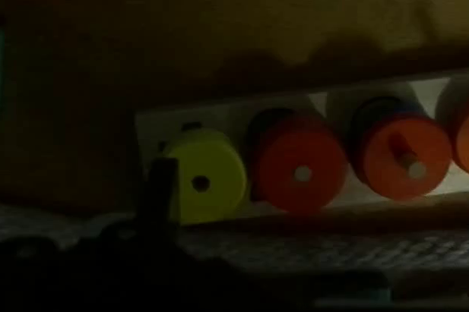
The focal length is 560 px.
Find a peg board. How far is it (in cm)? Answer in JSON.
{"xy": [441, 89], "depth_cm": 23.6}
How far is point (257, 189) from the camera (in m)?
0.23
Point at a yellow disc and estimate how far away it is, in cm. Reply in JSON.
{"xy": [211, 184], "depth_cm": 22.4}
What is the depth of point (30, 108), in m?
0.25
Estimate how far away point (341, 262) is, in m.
0.25
